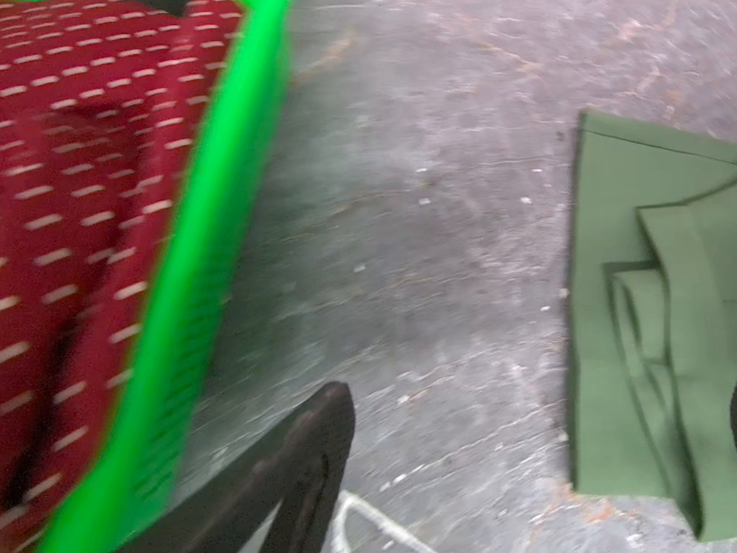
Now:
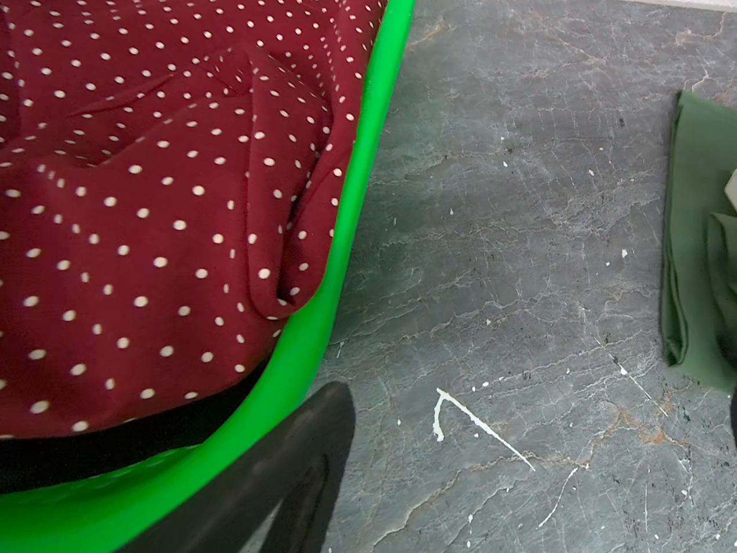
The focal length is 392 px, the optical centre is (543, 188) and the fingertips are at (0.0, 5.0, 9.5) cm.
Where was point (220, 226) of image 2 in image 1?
out of view
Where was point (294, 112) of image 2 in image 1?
[70, 213]
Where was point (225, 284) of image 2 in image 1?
out of view
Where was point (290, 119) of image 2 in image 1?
[62, 225]
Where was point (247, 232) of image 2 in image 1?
out of view
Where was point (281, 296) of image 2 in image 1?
[15, 502]
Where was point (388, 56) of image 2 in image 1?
[234, 104]
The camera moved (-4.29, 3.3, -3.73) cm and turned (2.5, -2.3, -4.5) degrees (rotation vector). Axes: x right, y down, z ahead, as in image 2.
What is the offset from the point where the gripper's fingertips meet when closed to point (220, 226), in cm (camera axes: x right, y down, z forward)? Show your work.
Match in image 1: out of view, so can't triangulate
Depth by eye: about 14.4 cm
Right of the camera = (x - centre x) * depth / focal length = (220 - 543) * 14.4 / 392 = -11.9 cm
Down from the camera = (y - centre y) * depth / focal length = (226 - 188) * 14.4 / 392 = 1.4 cm
From the fingertips = (right, down, depth) - fingertips = (-11.9, 1.4, 14.4) - (0.0, 5.0, 9.5) = (-11.9, -3.6, 4.9) cm
If I closed now, would that point be between the fingertips? no
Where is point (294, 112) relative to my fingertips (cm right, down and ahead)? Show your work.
Match in image 1: (70, 213)
Lens distortion: small
With the camera's turn undone = (70, 213) rotated by (-2.5, 2.3, 4.5) degrees = (105, 194)
Shift in x = 105 - 294 = -189 px
Pixels from centre = 105 - 543 = -438 px
Depth = (focal length * move right - pixels from centre * move ahead) / shift = (392 * (-4.29) - (-438) * (-3.73)) / (-189) = (-1681.68 - 1633.74) / (-189) = -3315.42 / (-189) = 17.5 cm
Right of the camera: about -11.2 cm
Down from the camera: about -3.2 cm
From the fingertips = (right, down, depth) - fingertips = (-11.2, -3.2, 17.5) - (0.0, 5.0, 9.5) = (-11.2, -8.2, 8.0) cm
If I closed now, would that point be between the fingertips? no
